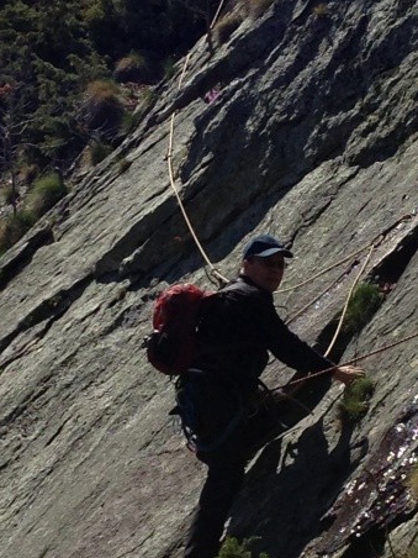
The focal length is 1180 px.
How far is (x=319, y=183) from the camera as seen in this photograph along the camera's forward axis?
12224 mm

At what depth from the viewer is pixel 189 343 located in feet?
27.7

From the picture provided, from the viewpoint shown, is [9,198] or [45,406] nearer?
[45,406]

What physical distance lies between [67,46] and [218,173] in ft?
43.3

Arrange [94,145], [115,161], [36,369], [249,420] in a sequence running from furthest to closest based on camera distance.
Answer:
[94,145], [115,161], [36,369], [249,420]

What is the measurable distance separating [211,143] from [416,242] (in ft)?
16.1

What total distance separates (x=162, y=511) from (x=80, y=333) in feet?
13.4

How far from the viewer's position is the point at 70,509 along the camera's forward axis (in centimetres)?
1048

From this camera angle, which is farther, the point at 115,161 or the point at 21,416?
the point at 115,161

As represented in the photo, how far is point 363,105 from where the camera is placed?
12.7 meters

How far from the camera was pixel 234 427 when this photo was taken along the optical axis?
8433 millimetres

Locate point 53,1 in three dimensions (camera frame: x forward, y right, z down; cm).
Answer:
(2643, -345, -616)

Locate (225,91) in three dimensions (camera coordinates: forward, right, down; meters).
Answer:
(14.97, 0.20, -2.36)

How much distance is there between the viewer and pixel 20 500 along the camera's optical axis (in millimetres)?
11394

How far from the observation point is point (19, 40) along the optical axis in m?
26.2

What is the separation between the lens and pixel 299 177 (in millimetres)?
12652

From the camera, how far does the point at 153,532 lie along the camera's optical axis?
9232 mm

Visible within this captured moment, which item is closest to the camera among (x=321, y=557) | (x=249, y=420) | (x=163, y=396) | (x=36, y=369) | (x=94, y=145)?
(x=321, y=557)

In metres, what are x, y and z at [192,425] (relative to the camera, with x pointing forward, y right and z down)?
(8.42, -0.12, 1.05)

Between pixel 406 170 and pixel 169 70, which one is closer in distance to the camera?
pixel 406 170

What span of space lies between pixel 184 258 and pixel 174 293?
476cm

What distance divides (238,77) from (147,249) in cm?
306

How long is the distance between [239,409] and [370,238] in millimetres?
2678
